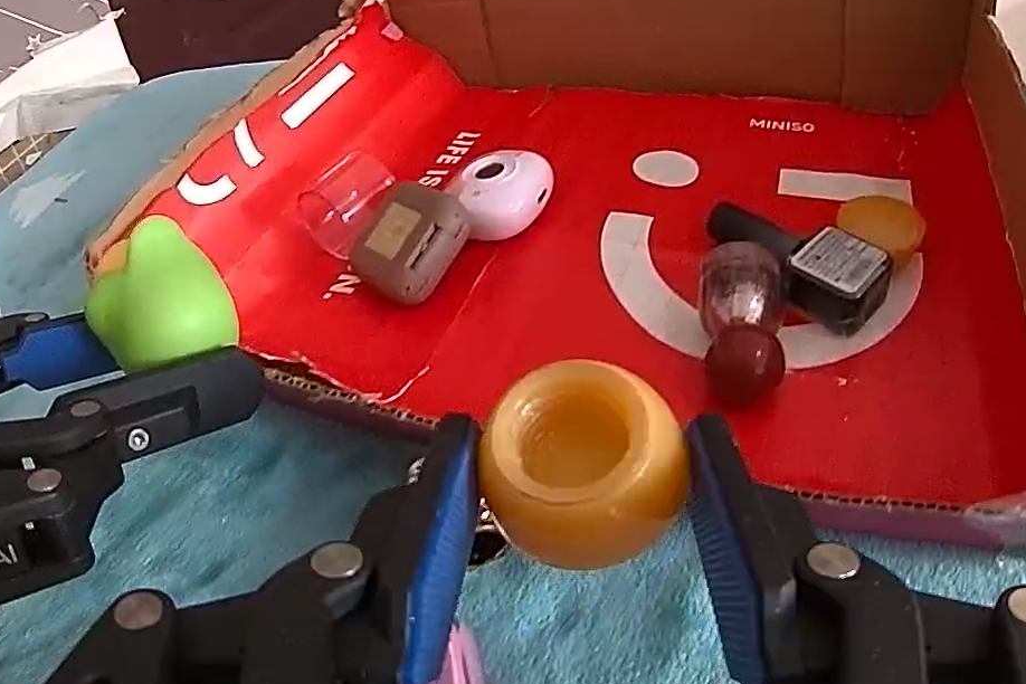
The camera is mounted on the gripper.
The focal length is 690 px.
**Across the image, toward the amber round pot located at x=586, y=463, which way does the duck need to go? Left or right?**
right

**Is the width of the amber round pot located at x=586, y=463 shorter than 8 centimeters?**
yes

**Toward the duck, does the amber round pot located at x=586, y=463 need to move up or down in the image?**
up

